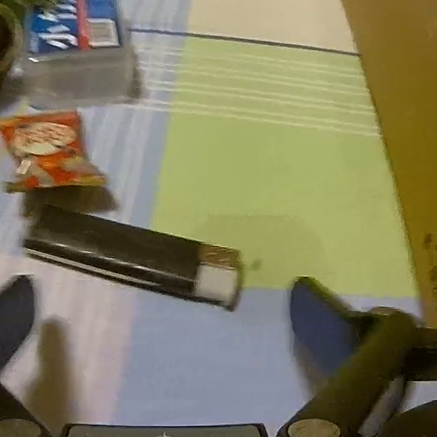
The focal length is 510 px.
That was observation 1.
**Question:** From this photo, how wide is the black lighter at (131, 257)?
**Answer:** 0.021 meters

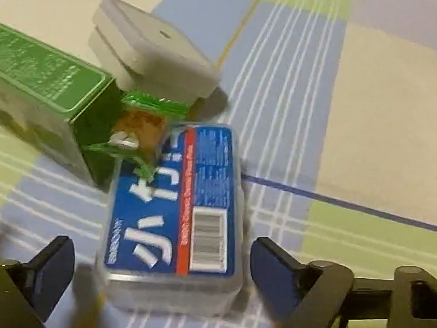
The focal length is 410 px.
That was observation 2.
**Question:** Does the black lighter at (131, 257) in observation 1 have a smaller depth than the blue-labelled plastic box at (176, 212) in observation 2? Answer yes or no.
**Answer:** No

